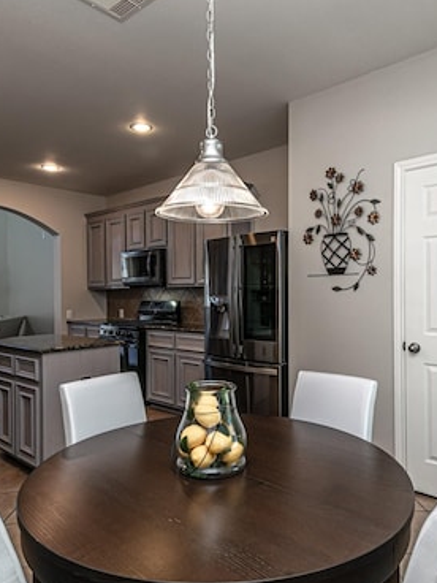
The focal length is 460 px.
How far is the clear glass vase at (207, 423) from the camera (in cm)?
135.0
